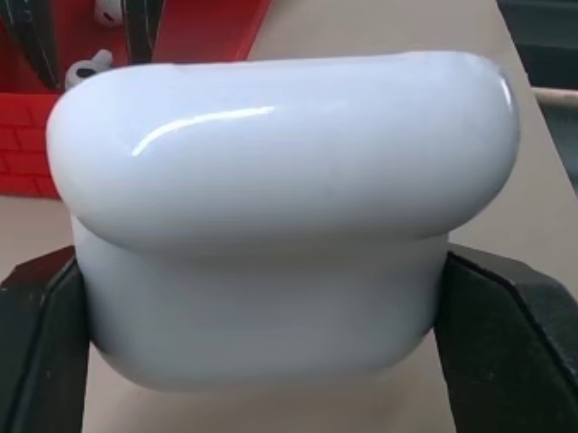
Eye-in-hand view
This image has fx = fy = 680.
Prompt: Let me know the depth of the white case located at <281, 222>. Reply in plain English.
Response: Somewhere near 2.8 inches.

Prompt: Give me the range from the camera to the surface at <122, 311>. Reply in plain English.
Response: About 3.4 inches.

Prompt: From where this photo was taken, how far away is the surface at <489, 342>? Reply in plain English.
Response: The surface at <489, 342> sits about 3.3 inches away.

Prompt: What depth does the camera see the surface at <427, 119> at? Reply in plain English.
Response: 2.8 inches from the camera.

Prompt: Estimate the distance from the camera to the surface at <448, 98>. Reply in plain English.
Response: Close to 2.8 inches.

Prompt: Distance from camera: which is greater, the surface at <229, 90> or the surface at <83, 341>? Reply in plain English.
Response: The more distant is the surface at <83, 341>.

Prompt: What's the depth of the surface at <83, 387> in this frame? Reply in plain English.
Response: Approximately 3.6 inches.

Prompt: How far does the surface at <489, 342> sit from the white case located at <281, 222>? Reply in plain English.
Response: 1.2 inches

